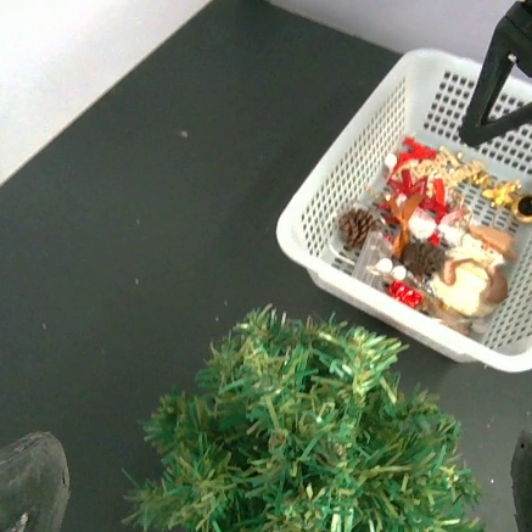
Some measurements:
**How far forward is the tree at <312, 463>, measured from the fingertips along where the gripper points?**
Roughly 57 millimetres

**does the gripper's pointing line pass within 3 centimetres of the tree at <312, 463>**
No

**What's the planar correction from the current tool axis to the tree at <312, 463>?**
Right by 7 millimetres, then down by 57 millimetres

